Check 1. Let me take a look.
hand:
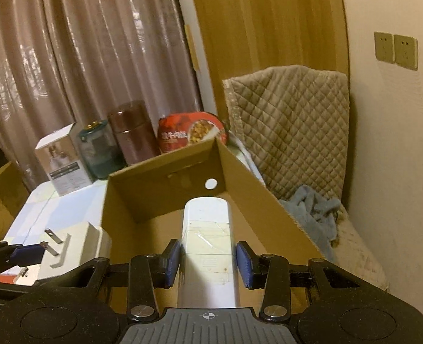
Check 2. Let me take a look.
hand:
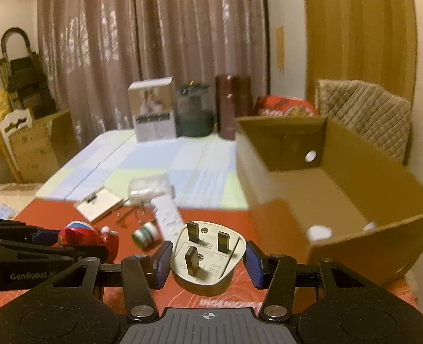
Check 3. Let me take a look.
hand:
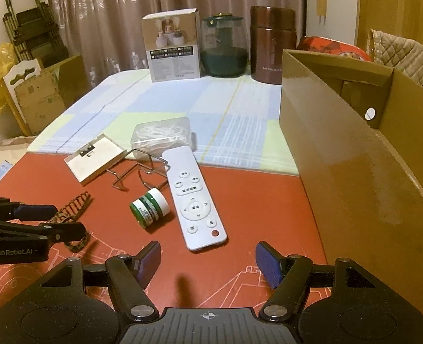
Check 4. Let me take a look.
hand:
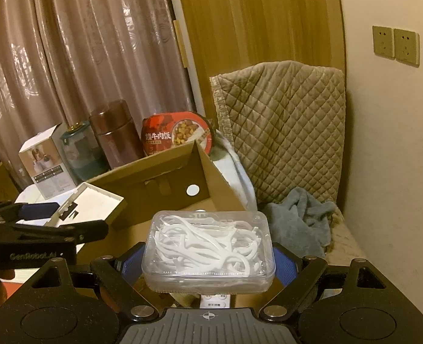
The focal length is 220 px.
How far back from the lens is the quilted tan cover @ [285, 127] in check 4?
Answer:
That's 25.0 inches.
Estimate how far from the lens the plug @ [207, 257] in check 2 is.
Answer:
Its depth is about 4.9 inches.
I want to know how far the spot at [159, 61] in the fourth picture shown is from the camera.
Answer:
Depth: 51.5 inches.
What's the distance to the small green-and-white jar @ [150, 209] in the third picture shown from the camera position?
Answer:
Somewhere near 8.5 inches.
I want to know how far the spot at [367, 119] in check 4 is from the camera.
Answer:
Its depth is about 23.4 inches.
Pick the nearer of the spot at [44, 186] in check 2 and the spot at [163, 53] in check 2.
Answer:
The spot at [44, 186] in check 2 sits closer.
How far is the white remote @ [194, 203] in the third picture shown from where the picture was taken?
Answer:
9.2 inches from the camera.
